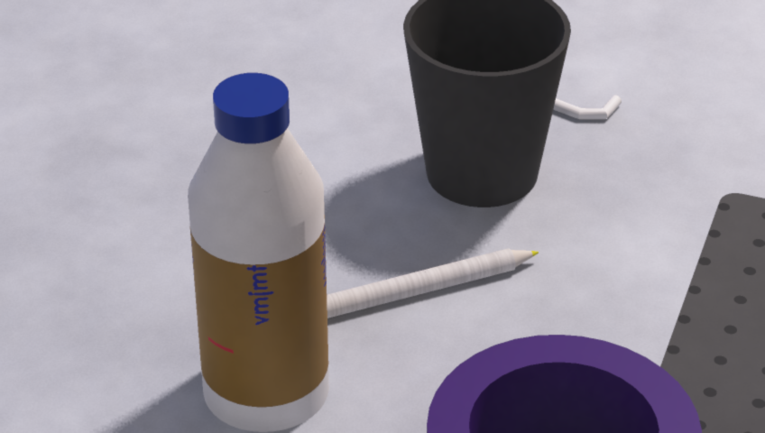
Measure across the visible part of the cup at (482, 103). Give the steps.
Actual span ≈ 6.6 cm
Edge pixels: (415, 103), (554, 103)
Span in the image = 554 − 415 = 139 px
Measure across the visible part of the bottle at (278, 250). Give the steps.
Actual span ≈ 5.4 cm
Edge pixels: (192, 254), (325, 249)
Span in the image = √((325 − 192)² + (254 − 249)²) = 133 px
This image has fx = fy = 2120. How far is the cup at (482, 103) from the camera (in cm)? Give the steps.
Depth = focal length × actual span ÷ span in the image = 2120 × 6.6 ÷ 139 = 100.7 cm
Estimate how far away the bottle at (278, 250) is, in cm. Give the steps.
Depth = focal length × actual span ÷ span in the image = 2120 × 5.4 ÷ 133 = 86.1 cm
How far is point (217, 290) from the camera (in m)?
0.870
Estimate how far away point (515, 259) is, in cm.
99.1
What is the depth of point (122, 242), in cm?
101.4
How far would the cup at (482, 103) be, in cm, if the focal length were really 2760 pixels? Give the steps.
Depth = focal length × actual span ÷ span in the image = 2760 × 6.6 ÷ 139 = 131.1 cm
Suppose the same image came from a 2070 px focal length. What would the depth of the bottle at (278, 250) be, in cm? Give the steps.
Depth = focal length × actual span ÷ span in the image = 2070 × 5.4 ÷ 133 = 84.0 cm
